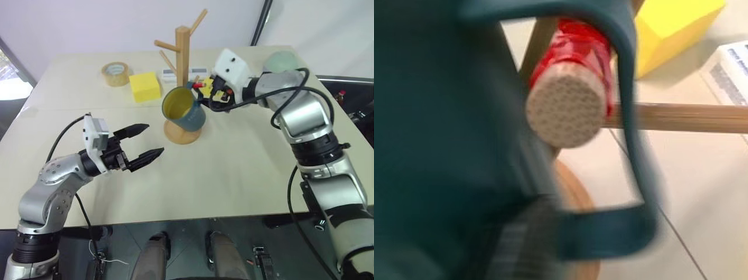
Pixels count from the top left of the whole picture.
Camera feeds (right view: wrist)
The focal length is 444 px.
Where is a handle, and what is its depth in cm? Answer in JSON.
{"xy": [606, 27], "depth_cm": 7.1}
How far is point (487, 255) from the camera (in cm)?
7.2
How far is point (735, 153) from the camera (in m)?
0.365
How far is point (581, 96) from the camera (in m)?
0.063
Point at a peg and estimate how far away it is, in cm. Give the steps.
Position in the image: (566, 109)
Endpoints: (536, 68), (613, 106)
Span in pixels = √((613 − 536)² + (106 − 68)²) = 86 px
Real span ≈ 1.3 cm
Depth = focal length × real span / span in pixels = 444 × 1.3 / 86 = 6.7 cm
